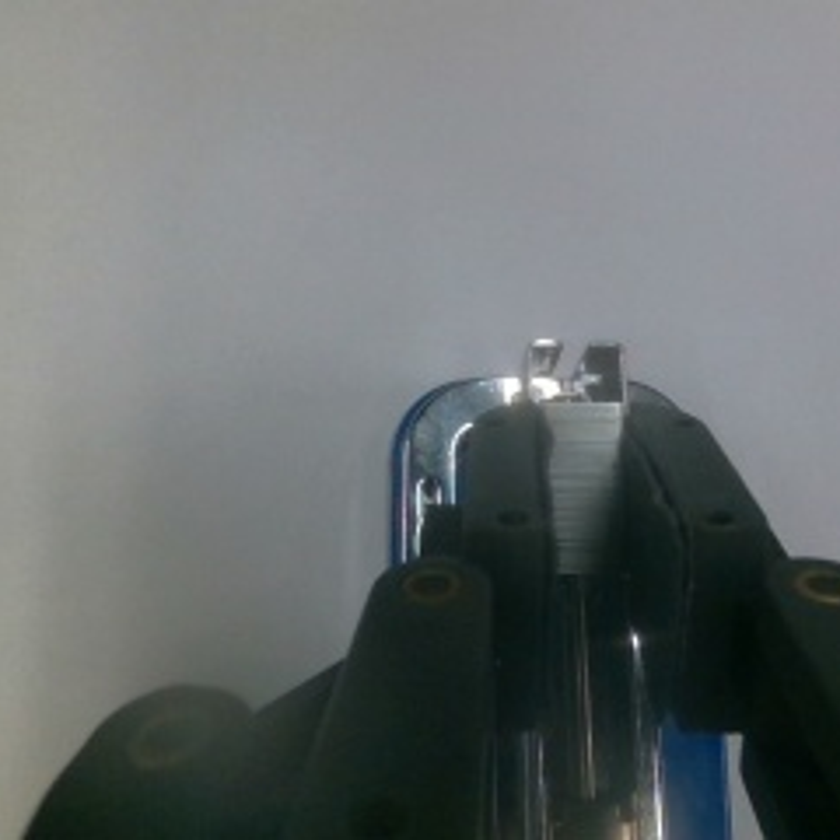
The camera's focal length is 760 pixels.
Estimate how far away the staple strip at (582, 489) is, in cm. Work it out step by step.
Actual size ≈ 2.0 cm
Edge pixels: (582, 404), (582, 572)
Apparent size = 572 − 404 = 168 px
Distance = focal length × actual size / apparent size = 760 × 2.0 / 168 = 9.0 cm
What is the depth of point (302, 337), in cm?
15.5
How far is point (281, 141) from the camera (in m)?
0.171
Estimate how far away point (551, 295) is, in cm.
16.3
